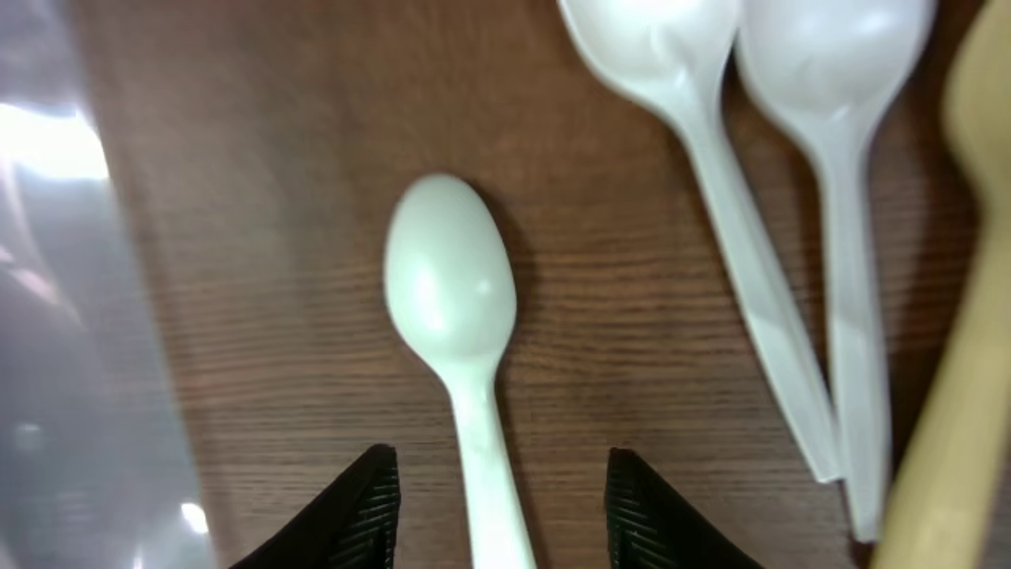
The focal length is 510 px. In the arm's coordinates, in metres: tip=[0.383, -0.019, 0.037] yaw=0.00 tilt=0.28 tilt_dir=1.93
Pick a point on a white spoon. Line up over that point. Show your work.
White spoon: at (451, 290)
Spot straight below the gripper: (518, 379)
Gap right in the image: about -0.016 m
Gap up in the image: about 0.027 m
Image right, in the arm's axes = (cos(yaw), sin(yaw)) = (cos(0.00), sin(0.00)) = (1.000, 0.000)
Image up, in the arm's axes = (-sin(yaw), cos(yaw)) = (0.000, 1.000)
Move = gap right * image right + gap up * image up = -0.016 * (1.000, 0.000) + 0.027 * (0.000, 1.000) = (-0.016, 0.027) m
New position = tip + move = (0.383, -0.019) + (-0.016, 0.027) = (0.367, 0.008) m
Length of the move = sqrt((-0.016)^2 + 0.027^2) = 0.031 m
Lined up already (within 0.02 m)? 0.031 >= 0.02, so no
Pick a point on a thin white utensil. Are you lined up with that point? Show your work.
Thin white utensil: at (826, 49)
Spot straight below the gripper: (518, 379)
Gap right in the image: about 0.068 m
Gap up in the image: about 0.082 m
Image right, in the arm's axes = (cos(yaw), sin(yaw)) = (cos(0.00), sin(0.00)) = (1.000, 0.000)
Image up, in the arm's axes = (-sin(yaw), cos(yaw)) = (0.000, 1.000)
Move = gap right * image right + gap up * image up = 0.068 * (1.000, 0.000) + 0.082 * (0.000, 1.000) = (0.068, 0.082) m
New position = tip + move = (0.383, -0.019) + (0.068, 0.082) = (0.451, 0.063) m
Length of the move = sqrt(0.068^2 + 0.082^2) = 0.107 m
Lined up (within 0.02 m)? 0.107 >= 0.02, so no
